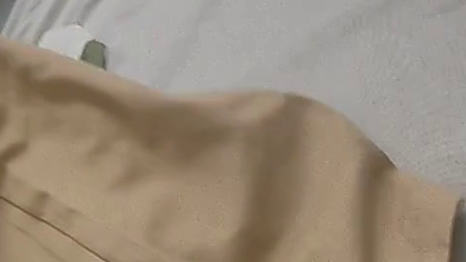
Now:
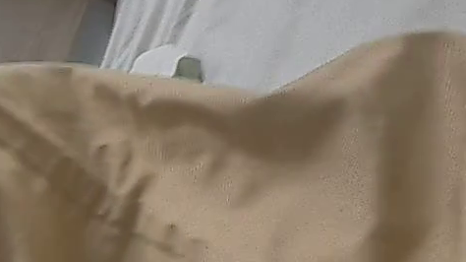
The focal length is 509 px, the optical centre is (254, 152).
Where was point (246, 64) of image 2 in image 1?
[146, 60]
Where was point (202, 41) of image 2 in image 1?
[108, 28]
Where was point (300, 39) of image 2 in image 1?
[197, 53]
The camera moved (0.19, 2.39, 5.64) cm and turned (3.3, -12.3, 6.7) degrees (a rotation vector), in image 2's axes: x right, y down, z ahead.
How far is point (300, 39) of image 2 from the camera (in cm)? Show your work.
Match in image 1: (197, 53)
Lens distortion: small
Without the rotation = (197, 53) rotated by (-3.3, 12.3, -6.7) degrees = (297, 84)
Disparity in y = 84 − 39 = 45 px
Pixels from centre = 84 − 152 = -68 px
Depth = (focal length × move down − pixels from centre × move ahead) ÷ disparity = (509 × 2.39 − (-68) × 5.64) ÷ 45 = (1216.51 − (-383.52)) ÷ 45 = 1600.03 ÷ 45 = 35.6 cm
